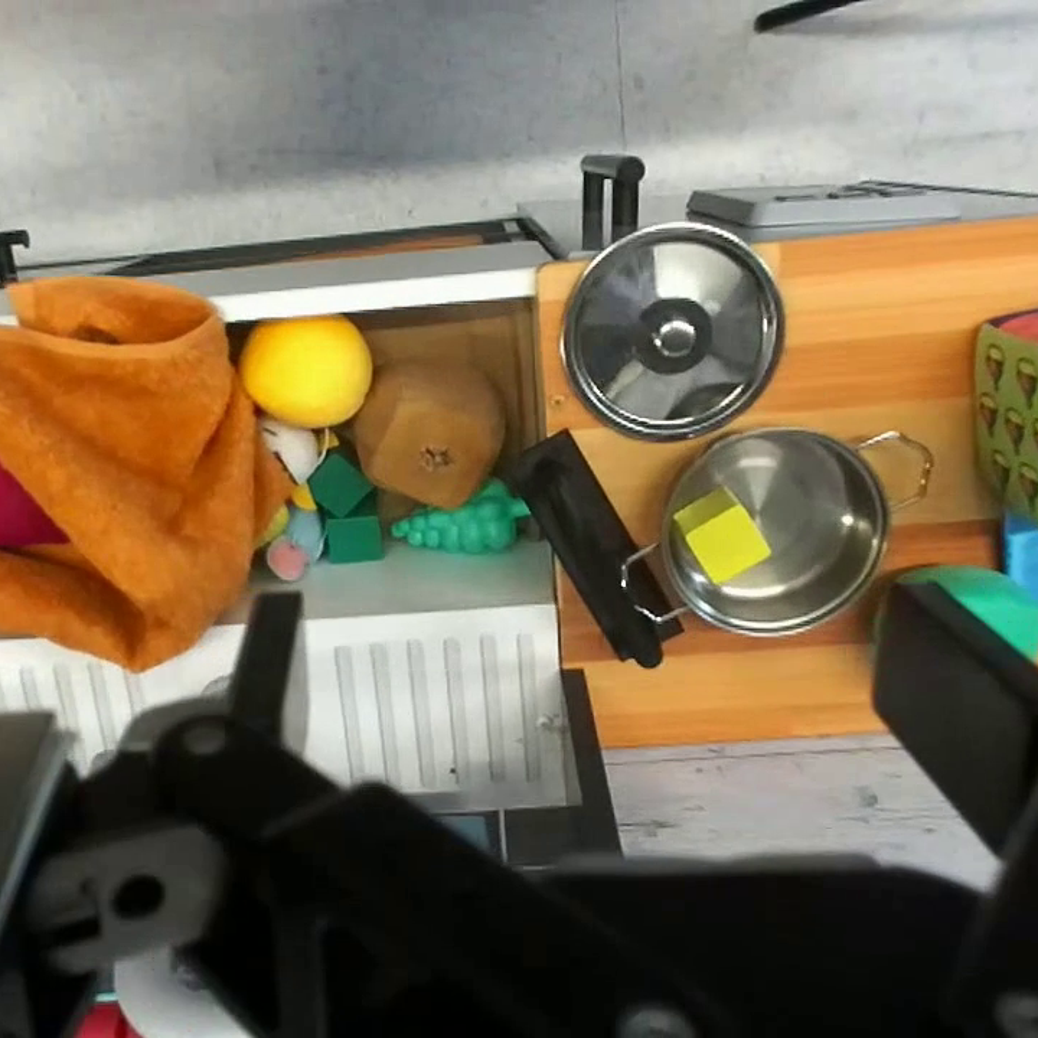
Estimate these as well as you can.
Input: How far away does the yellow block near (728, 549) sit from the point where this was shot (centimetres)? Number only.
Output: 49.3
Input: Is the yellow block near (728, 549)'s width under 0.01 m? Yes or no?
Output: no
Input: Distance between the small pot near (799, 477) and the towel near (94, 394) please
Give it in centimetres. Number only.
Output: 33.6
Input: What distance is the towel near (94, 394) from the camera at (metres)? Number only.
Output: 0.494
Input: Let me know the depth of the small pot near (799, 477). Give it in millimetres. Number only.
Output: 506
